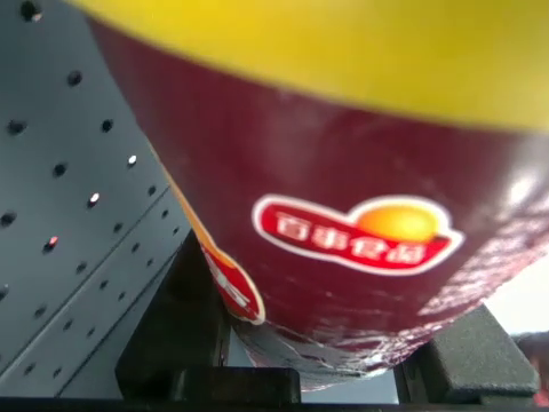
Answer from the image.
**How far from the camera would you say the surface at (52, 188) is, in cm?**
13.8 cm

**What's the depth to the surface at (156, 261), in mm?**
228 mm

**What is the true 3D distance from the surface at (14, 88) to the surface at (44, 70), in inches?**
0.4 in

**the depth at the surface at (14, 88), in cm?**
11.0 cm

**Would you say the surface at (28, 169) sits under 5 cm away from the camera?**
no

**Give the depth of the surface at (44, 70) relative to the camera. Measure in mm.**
115 mm

